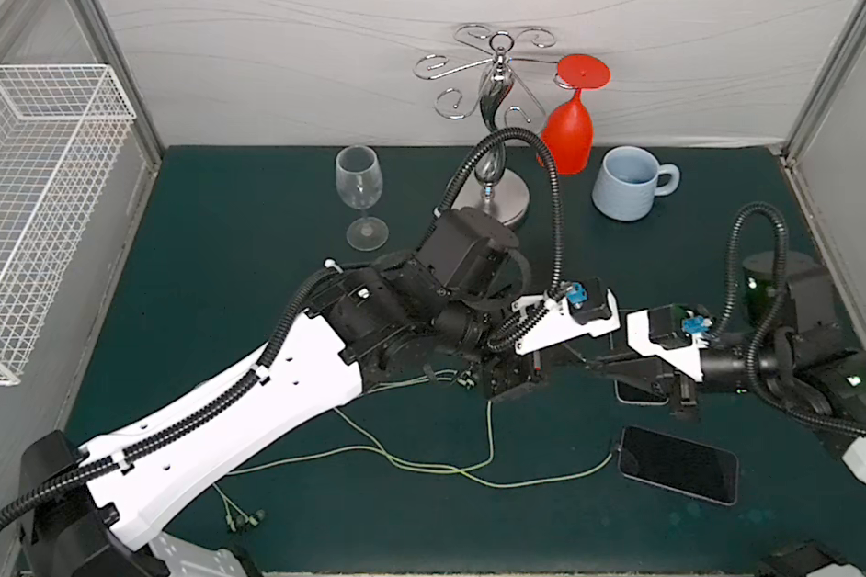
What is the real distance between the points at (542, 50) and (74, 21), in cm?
70.6
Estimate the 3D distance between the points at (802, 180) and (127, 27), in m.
1.21
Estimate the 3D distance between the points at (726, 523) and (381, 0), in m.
0.87
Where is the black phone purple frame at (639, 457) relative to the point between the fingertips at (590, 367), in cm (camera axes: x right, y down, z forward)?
10.4, 16.2, 19.6
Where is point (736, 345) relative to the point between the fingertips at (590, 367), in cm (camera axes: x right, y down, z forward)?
12.1, -3.6, -6.7
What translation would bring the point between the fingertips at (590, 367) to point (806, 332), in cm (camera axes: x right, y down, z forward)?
15.9, -5.7, -11.6
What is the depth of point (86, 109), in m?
0.72
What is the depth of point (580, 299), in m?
0.56
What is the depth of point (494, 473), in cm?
86.4
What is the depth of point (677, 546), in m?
0.82
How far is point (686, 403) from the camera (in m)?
0.61
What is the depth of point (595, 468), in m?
0.86
